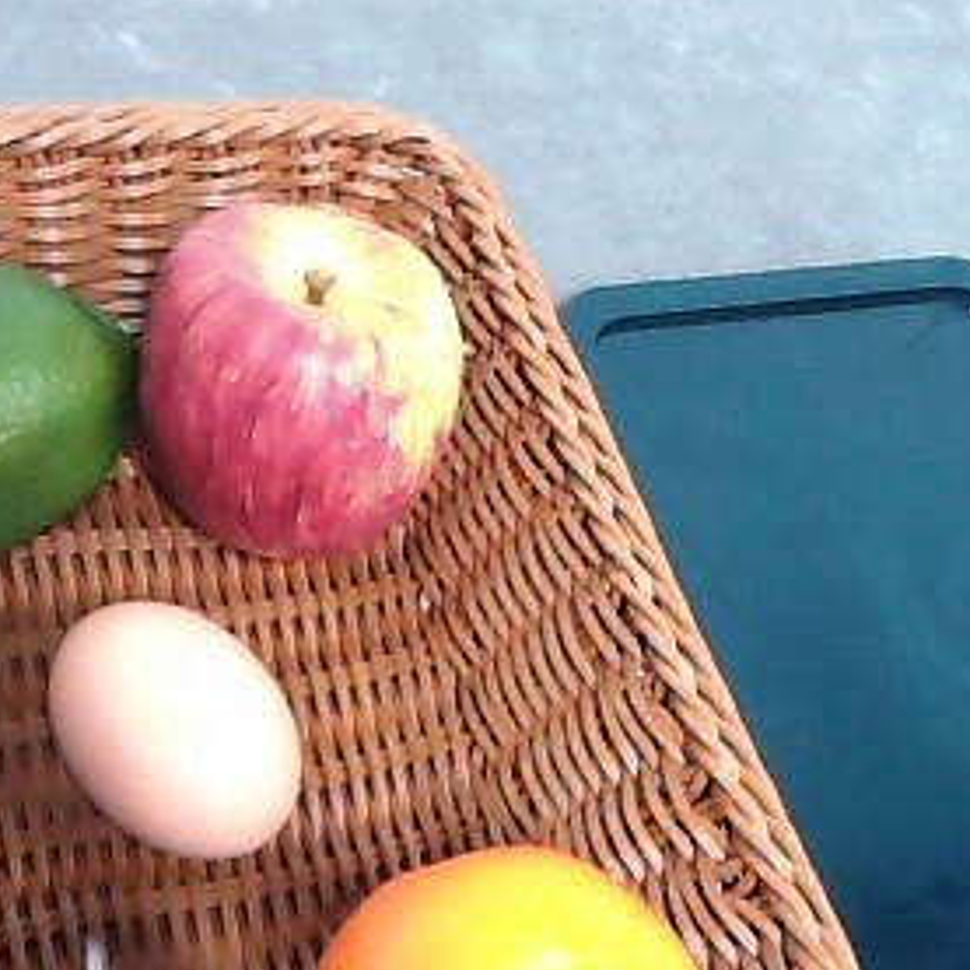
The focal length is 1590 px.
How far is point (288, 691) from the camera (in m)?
0.36
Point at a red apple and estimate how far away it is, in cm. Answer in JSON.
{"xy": [302, 337], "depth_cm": 32.4}
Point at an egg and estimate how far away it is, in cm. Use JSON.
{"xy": [176, 733], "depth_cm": 30.4}
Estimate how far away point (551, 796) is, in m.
0.35
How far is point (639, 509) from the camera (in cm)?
34.7
